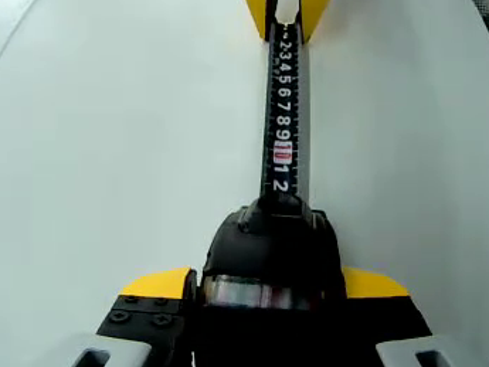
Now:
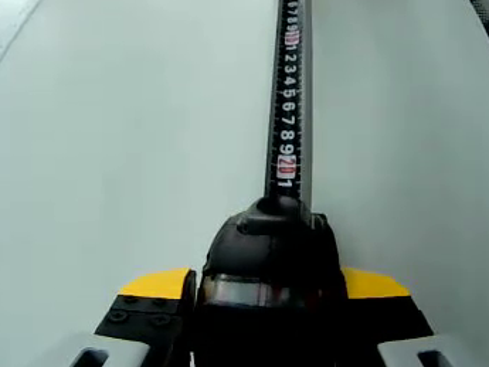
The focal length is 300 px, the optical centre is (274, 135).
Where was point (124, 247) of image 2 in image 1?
[122, 244]
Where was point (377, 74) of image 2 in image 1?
[376, 71]
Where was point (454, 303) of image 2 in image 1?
[451, 302]
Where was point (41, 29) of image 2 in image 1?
[40, 26]
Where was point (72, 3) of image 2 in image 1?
[71, 0]
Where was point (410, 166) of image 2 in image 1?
[408, 164]
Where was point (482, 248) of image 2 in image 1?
[480, 247]
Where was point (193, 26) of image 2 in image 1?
[191, 22]
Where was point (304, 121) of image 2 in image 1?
[301, 118]
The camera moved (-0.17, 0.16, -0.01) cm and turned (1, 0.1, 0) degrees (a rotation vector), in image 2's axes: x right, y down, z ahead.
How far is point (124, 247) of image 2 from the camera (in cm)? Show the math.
Same point in image 1: (122, 244)
Lens distortion: too large to triangulate
Estimated depth ≈ 16.7 cm
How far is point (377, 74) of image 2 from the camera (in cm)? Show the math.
Same point in image 1: (376, 71)
Lens distortion: too large to triangulate
Estimated depth ≈ 21.6 cm
